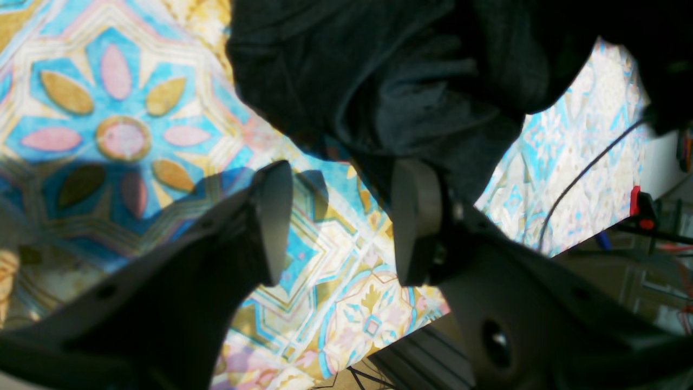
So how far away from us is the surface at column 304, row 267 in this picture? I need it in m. 0.167 m.
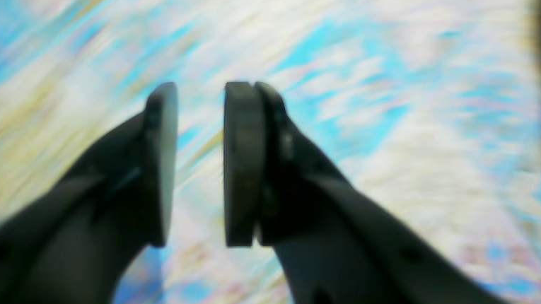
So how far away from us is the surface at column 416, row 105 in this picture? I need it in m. 0.287 m.
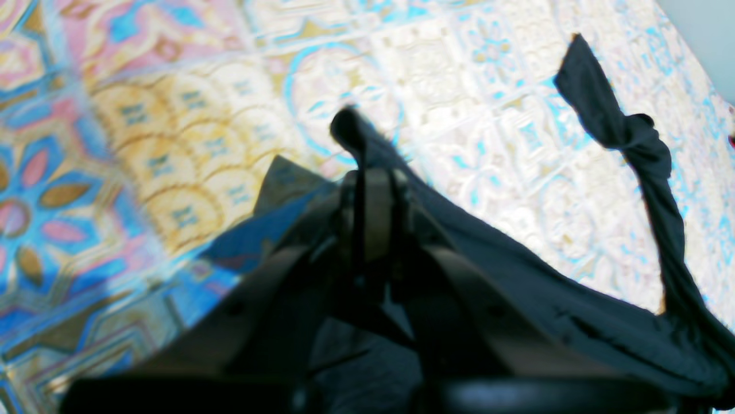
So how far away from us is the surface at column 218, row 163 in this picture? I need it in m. 0.170 m.
